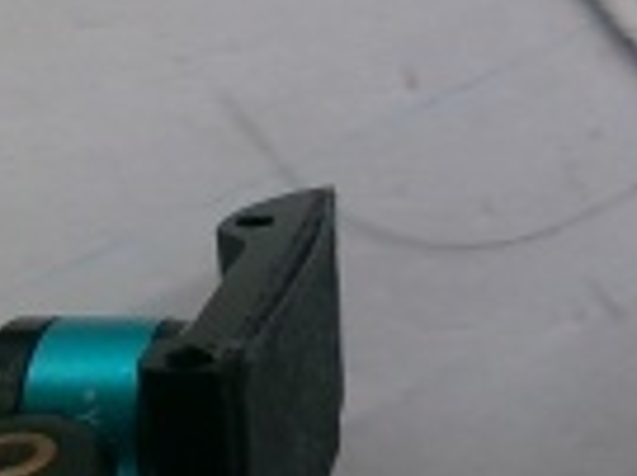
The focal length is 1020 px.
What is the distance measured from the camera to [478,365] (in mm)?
114

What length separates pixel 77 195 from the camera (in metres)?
0.123

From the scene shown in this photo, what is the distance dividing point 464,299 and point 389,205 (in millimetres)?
15

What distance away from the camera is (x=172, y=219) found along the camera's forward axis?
0.122 metres

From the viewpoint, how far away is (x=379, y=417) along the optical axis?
0.110 m

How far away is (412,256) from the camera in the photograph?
0.121m

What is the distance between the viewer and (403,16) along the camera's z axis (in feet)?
0.459

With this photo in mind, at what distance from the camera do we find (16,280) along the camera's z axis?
117mm

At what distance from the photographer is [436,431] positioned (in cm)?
11.0

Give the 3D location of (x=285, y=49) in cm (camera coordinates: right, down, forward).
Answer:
(-0.4, -2.5, 13.6)

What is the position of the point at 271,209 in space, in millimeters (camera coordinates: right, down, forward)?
(-4, -3, 103)

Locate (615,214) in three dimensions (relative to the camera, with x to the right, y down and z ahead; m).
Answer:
(0.038, -0.003, 0.125)

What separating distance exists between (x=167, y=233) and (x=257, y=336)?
1.94 inches

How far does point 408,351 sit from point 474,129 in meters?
0.033

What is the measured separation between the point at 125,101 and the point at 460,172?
42 mm

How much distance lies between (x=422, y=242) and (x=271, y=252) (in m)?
0.038

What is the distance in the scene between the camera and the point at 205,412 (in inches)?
2.76
